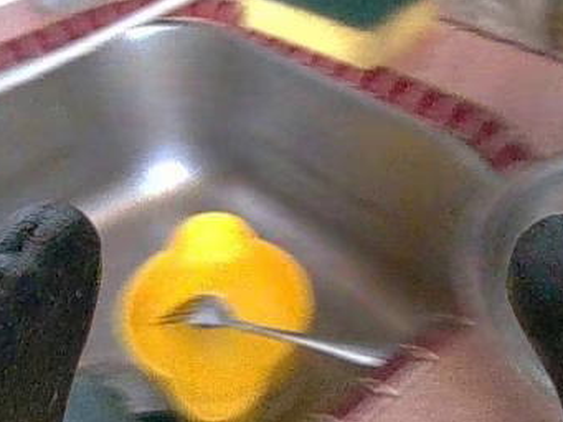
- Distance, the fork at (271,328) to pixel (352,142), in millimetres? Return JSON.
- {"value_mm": 116}
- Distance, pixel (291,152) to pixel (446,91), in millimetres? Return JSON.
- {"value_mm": 124}
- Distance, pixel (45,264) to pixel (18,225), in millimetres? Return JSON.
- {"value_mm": 11}
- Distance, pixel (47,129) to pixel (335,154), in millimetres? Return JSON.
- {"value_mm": 194}
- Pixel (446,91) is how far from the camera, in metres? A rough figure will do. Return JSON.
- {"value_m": 0.34}
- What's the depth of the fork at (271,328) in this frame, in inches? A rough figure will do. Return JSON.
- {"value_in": 14}
